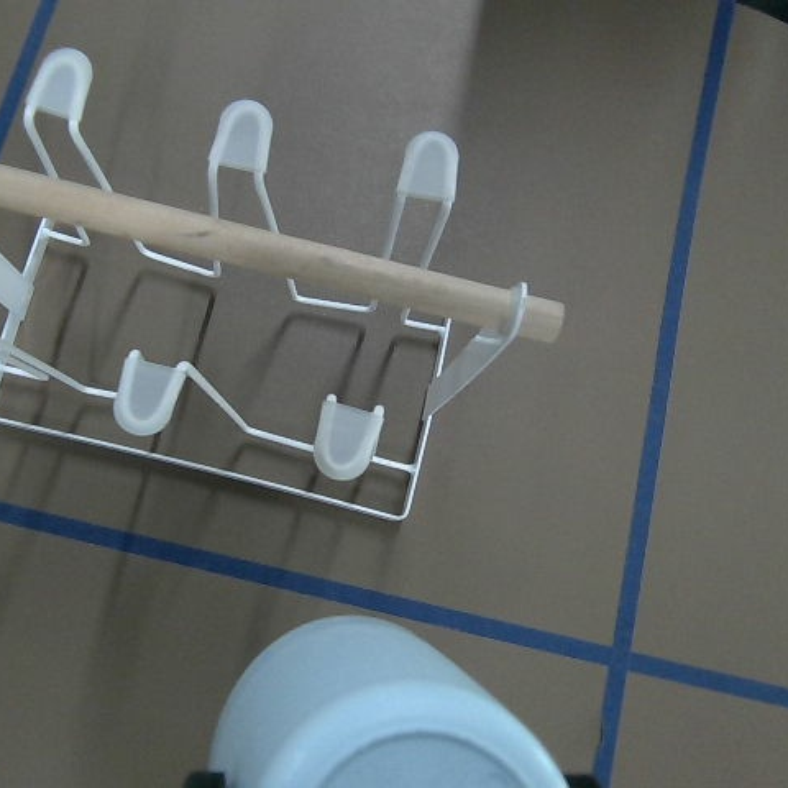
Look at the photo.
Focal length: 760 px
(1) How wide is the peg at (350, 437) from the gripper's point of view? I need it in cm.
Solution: 2.0 centimeters
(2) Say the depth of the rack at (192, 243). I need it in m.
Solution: 0.242 meters
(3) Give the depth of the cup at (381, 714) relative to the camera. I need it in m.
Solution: 0.144 meters
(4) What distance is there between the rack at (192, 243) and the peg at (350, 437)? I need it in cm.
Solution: 8.0 centimeters
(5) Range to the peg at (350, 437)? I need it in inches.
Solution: 9.7 inches
